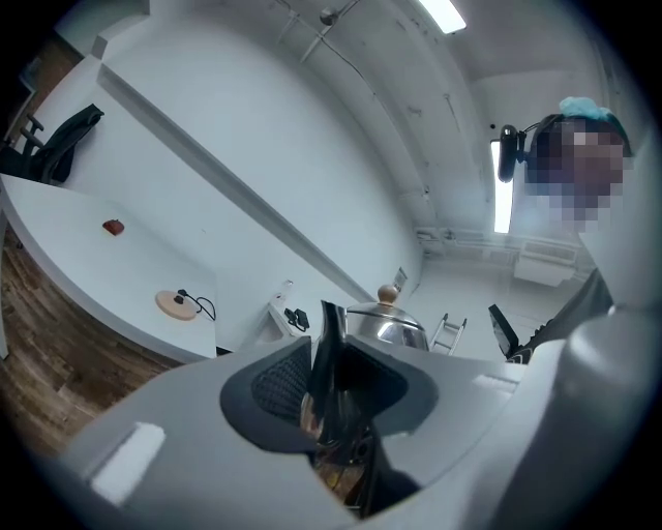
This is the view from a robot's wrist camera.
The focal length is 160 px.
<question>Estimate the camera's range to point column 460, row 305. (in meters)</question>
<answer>Somewhere near 2.279 m.</answer>
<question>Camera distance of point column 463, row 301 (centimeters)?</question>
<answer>It's 227.6 cm away.</answer>
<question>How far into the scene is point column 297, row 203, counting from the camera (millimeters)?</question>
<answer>I'd estimate 1324 mm.</answer>
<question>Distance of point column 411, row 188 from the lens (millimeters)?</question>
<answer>It's about 2088 mm away.</answer>
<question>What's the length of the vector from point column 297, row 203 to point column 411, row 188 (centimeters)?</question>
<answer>The distance is about 180.5 cm.</answer>
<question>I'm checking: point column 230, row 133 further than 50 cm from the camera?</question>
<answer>yes</answer>
